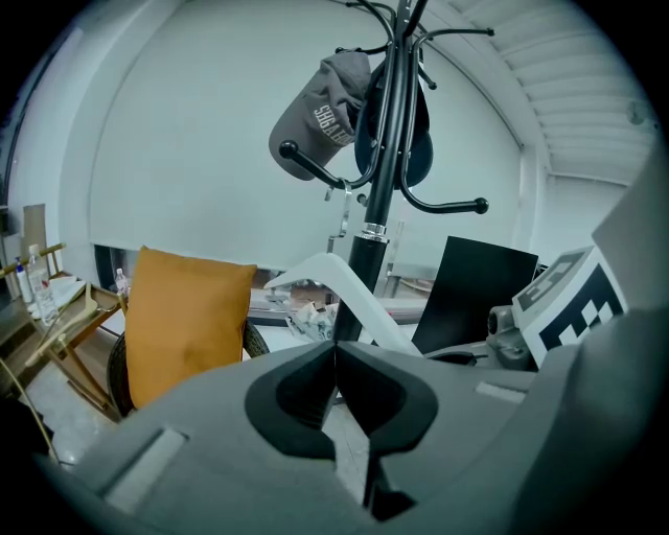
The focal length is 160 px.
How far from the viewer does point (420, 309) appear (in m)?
1.125

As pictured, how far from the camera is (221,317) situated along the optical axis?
0.354 metres

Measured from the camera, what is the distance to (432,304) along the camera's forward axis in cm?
62.4

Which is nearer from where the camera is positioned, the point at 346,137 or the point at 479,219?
the point at 346,137

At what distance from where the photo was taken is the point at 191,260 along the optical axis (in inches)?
14.58

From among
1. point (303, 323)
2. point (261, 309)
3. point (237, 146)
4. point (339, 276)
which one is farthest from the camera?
point (261, 309)

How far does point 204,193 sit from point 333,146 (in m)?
0.593

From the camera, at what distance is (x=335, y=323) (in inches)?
10.00

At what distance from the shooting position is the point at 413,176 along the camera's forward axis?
219 mm

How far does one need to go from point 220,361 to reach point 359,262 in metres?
0.445

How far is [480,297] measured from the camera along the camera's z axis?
0.450 m

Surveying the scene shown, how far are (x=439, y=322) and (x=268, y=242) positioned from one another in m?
0.793

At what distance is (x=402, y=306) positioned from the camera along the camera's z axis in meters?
1.182

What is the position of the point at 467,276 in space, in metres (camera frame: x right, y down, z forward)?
(0.516, 0.040, 0.506)

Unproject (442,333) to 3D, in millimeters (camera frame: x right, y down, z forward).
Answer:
(452, 284, 556)

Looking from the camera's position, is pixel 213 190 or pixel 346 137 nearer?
pixel 346 137

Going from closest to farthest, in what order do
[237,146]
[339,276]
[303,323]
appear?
[339,276]
[237,146]
[303,323]

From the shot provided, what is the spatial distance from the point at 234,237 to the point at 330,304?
1.943ft

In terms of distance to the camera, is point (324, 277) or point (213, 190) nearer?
point (324, 277)

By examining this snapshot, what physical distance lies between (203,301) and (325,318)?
0.524m

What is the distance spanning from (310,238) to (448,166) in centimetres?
90.9

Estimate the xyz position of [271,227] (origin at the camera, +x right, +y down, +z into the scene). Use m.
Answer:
(-0.255, -0.157, 0.598)

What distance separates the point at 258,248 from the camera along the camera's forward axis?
0.608 meters
